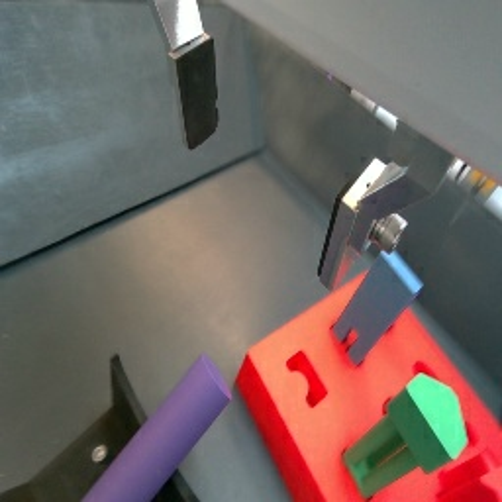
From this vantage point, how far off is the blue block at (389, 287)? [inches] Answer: About 11.0in from the camera.
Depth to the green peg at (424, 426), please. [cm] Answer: About 19.7cm from the camera.
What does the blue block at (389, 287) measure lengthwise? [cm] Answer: Approximately 9.8cm.
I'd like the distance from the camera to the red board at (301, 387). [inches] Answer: 11.8in or so.
